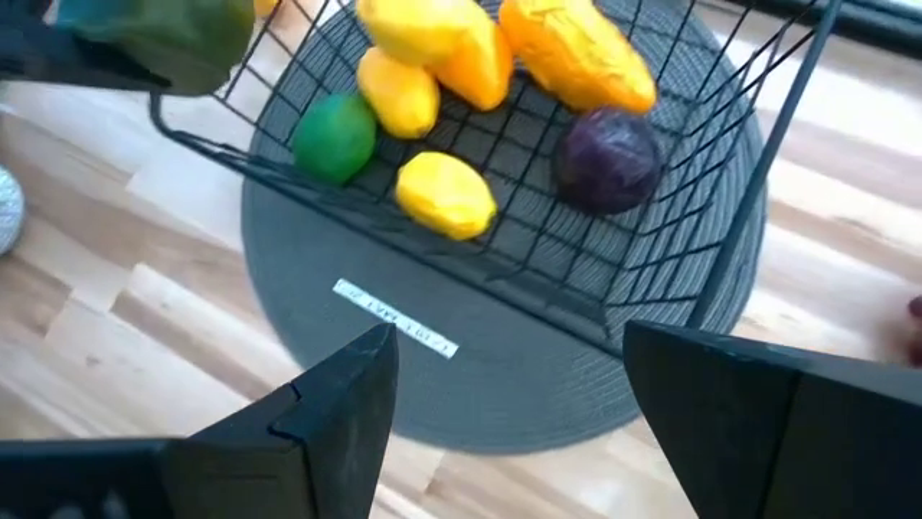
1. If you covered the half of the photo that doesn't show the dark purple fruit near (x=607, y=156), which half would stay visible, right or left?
right
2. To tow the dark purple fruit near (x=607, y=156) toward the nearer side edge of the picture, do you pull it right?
yes
